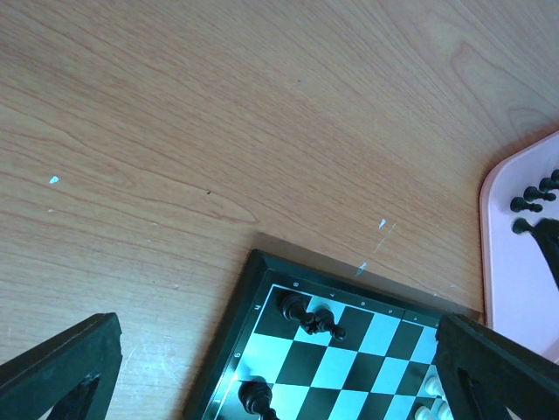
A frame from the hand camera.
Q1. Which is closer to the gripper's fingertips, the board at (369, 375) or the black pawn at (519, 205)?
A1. The board

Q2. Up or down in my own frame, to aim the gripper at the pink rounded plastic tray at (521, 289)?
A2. Down

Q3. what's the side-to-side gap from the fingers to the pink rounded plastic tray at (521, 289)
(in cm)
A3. Right: 27.2cm

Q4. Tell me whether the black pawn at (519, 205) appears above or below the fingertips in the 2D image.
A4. Above

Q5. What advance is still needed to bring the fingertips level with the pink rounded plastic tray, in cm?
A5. 23.8cm

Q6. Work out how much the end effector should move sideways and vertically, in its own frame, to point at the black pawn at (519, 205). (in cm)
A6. Right: 23.2cm, then down: 6.0cm

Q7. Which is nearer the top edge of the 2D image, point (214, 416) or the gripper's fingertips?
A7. The gripper's fingertips

